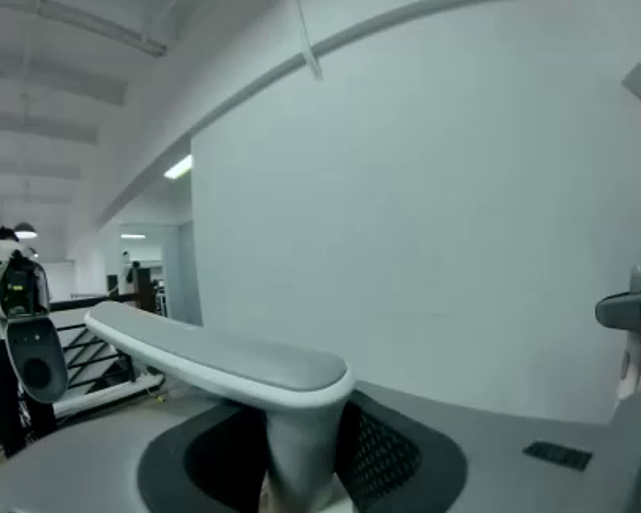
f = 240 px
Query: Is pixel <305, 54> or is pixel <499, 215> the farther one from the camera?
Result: Pixel <305, 54>.
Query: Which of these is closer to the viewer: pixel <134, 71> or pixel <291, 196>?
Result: Pixel <291, 196>.
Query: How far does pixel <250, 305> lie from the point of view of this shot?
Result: 112cm.
